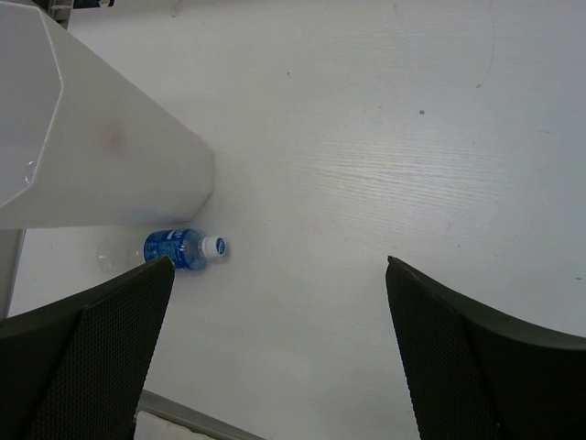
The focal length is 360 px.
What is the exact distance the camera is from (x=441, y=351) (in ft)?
0.309

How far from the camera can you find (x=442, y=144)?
0.458 metres

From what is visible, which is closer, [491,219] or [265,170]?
[491,219]

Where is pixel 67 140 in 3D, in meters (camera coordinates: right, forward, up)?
(-0.196, 0.307, 0.073)

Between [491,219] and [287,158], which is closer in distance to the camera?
[491,219]

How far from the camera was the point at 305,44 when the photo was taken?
53.7cm

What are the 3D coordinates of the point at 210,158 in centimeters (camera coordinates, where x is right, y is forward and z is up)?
(-13.0, 55.9, 10.5)

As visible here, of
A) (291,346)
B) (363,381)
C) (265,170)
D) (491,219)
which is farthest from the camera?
(265,170)

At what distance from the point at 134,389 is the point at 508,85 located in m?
0.506

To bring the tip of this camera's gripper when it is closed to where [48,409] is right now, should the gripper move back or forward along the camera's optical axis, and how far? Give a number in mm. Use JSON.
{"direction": "back", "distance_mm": 74}

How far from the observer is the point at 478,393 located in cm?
7.6

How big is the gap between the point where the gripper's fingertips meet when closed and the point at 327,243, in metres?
0.352

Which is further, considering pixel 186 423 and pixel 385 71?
pixel 186 423

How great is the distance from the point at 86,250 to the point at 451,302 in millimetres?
693

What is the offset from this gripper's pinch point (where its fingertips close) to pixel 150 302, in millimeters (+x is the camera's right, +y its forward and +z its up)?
(-45, -22, -11)

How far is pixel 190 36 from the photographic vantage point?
0.612m

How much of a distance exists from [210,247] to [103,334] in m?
0.424

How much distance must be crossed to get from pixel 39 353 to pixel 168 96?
61.9 centimetres

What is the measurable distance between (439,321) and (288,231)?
42.6 cm

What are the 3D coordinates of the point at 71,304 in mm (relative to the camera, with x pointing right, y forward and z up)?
(-58, 93, -21)

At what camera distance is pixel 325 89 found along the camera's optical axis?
20.44 inches

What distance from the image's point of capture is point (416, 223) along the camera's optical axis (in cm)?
46.0

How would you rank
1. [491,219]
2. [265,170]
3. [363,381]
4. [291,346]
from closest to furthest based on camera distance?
[491,219]
[363,381]
[291,346]
[265,170]

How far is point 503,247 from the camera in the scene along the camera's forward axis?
42.5cm

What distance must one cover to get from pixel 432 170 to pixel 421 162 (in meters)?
0.017

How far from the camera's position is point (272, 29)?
559 mm

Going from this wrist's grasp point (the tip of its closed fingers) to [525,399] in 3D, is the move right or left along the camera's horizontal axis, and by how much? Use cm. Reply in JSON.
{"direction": "right", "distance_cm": 4.6}
